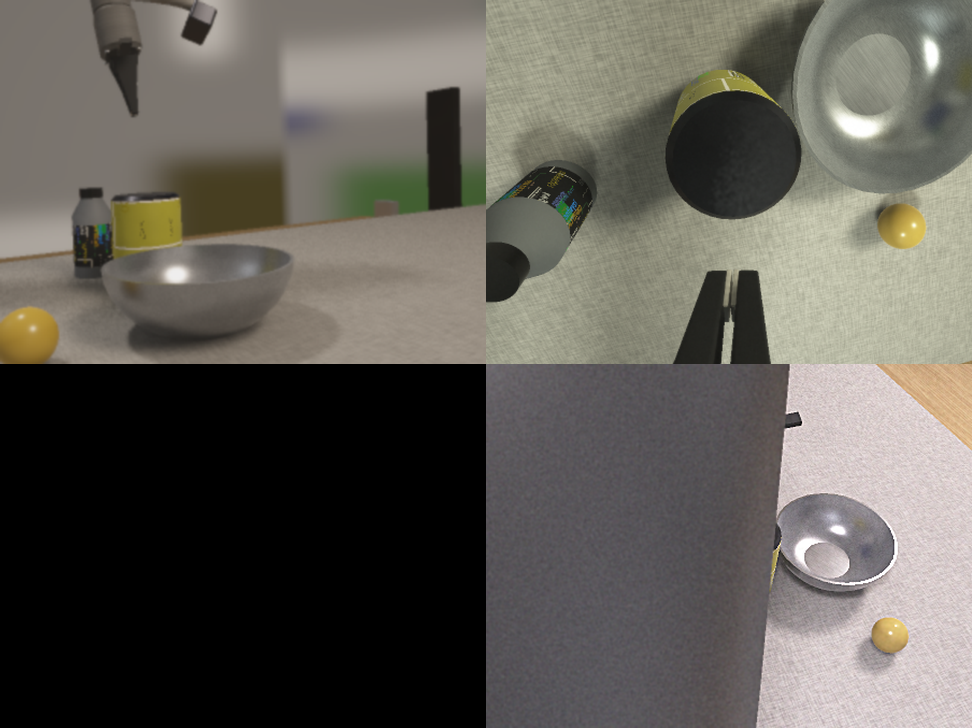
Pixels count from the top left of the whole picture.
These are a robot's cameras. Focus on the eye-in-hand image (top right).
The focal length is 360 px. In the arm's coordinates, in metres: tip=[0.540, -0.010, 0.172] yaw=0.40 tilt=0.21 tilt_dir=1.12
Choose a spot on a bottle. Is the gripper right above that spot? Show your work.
Bottle: pixel (526, 231)
Where the gripper would land: (718, 174)
Gap right in the picture ≈ -0.111 m
Gap up in the picture ≈ -0.034 m
Picture right, in the arm's axes = (cos(yaw), sin(yaw)) = (cos(0.40), sin(0.40)) = (0.921, 0.389)
Picture up, in the arm's axes = (-sin(yaw), cos(yaw)) = (-0.389, 0.921)
Move = gap right × picture right + gap up × picture up = -0.111 × (0.921, 0.389) + (-0.034) × (-0.389, 0.921) = (-0.089, -0.074) m
Target = tip + move = (0.540, -0.010) + (-0.089, -0.074) = (0.451, -0.084) m
Length of the move = √((-0.089)² + (-0.074)²) = 0.116 m
Lined up (within 0.02 m)? 0.116 ≥ 0.02, so no
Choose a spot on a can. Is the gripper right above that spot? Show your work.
Can: pixel (731, 147)
Where the gripper would land: (718, 174)
Gap right in the picture ≈ 0.007 m
Gap up in the picture ≈ 0.014 m
Picture right, in the arm's axes = (cos(yaw), sin(yaw)) = (cos(0.40), sin(0.40)) = (0.921, 0.389)
Picture up, in the arm's axes = (-sin(yaw), cos(yaw)) = (-0.389, 0.921)
Move = gap right × picture right + gap up × picture up = 0.007 × (0.921, 0.389) + 0.014 × (-0.389, 0.921) = (0.001, 0.016) m
Target = tip + move = (0.540, -0.010) + (0.001, 0.016) = (0.541, 0.006) m
Length of the move = √(0.001² + 0.016²) = 0.016 m
Lined up (within 0.02 m)? 0.016 < 0.02, so yes
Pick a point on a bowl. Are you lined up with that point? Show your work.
Bowl: pixel (904, 70)
Where the gripper would land: (718, 174)
Gap right in the picture ≈ 0.162 m
Gap up in the picture ≈ 0.038 m
Picture right, in the arm's axes = (cos(yaw), sin(yaw)) = (cos(0.40), sin(0.40)) = (0.921, 0.389)
Picture up, in the arm's axes = (-sin(yaw), cos(yaw)) = (-0.389, 0.921)
Move = gap right × picture right + gap up × picture up = 0.162 × (0.921, 0.389) + 0.038 × (-0.389, 0.921) = (0.134, 0.098) m
Target = tip + move = (0.540, -0.010) + (0.134, 0.098) = (0.674, 0.088) m
Length of the move = √(0.134² + 0.098²) = 0.166 m
Lined up (within 0.02 m)? 0.166 ≥ 0.02, so no
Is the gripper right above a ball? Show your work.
Ball: pixel (901, 226)
Where the gripper would land: (718, 174)
Gap right in the picture ≈ 0.160 m
Gap up in the picture ≈ -0.092 m
Picture right, in the arm's axes = (cos(yaw), sin(yaw)) = (cos(0.40), sin(0.40)) = (0.921, 0.389)
Picture up, in the arm's axes = (-sin(yaw), cos(yaw)) = (-0.389, 0.921)
Move = gap right × picture right + gap up × picture up = 0.160 × (0.921, 0.389) + (-0.092) × (-0.389, 0.921) = (0.183, -0.022) m
Target = tip + move = (0.540, -0.010) + (0.183, -0.022) = (0.723, -0.032) m
Length of the move = √(0.183² + (-0.022)²) = 0.184 m
Lined up (within 0.02 m)? 0.184 ≥ 0.02, so no
